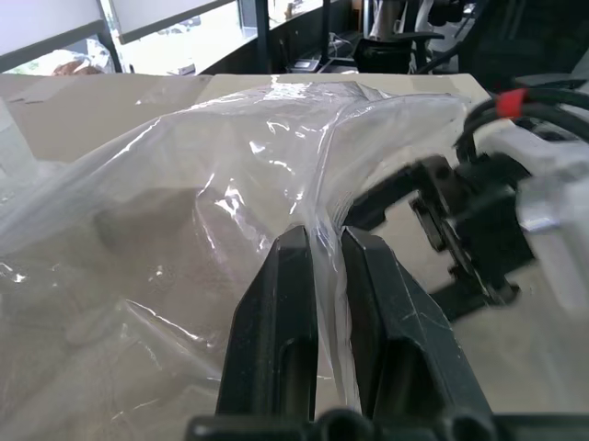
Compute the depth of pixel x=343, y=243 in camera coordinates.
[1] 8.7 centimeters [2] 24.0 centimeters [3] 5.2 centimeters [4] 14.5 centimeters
[1] 8.7 centimeters
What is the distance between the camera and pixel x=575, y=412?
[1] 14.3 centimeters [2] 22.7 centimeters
[1] 14.3 centimeters
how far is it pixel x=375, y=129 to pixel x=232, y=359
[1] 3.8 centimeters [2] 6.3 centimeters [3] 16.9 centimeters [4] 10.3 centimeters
[4] 10.3 centimeters
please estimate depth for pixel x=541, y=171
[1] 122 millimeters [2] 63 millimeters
[1] 122 millimeters
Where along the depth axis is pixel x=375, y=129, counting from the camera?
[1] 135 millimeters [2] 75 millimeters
[1] 135 millimeters
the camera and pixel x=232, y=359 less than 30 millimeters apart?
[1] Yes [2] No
[2] No
